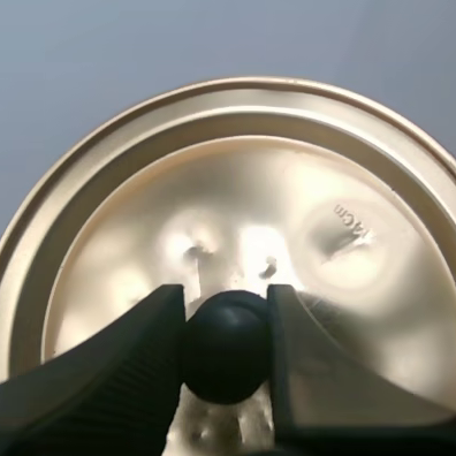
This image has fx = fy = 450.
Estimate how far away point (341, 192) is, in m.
0.140
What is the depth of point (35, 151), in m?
0.324
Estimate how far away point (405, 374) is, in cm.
12.5
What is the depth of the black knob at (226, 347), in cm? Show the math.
Physical span ≈ 2.7 cm
Opposite edges: (226, 291), (226, 403)
Apparent span = 403 − 291 = 112 px
Depth = focal length × physical span / apparent span = 450 × 2.7 / 112 = 10.8 cm
